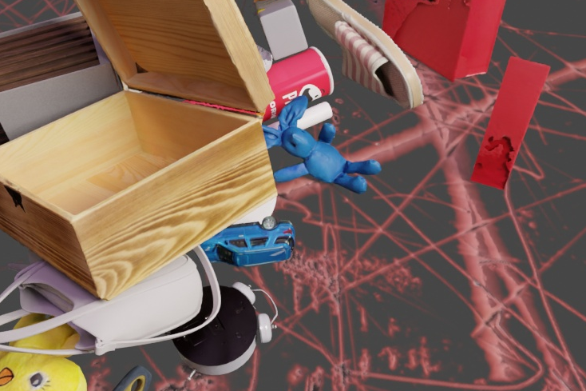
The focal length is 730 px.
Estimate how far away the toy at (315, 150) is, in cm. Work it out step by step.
Edges: (278, 114), (364, 193)
Real span ≈ 14.4 cm
Span in pixels = √((364 - 278)² + (193 - 114)²) = 117 px
Depth = focal length × real span / span in pixels = 730 × 14.4 / 117 = 89.8 cm
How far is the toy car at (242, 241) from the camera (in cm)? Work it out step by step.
Edges: (202, 250), (295, 231)
Real span ≈ 11.0 cm
Span in pixels = √((295 - 202)² + (250 - 231)²) = 95 px
Depth = focal length × real span / span in pixels = 730 × 11.0 / 95 = 84.5 cm
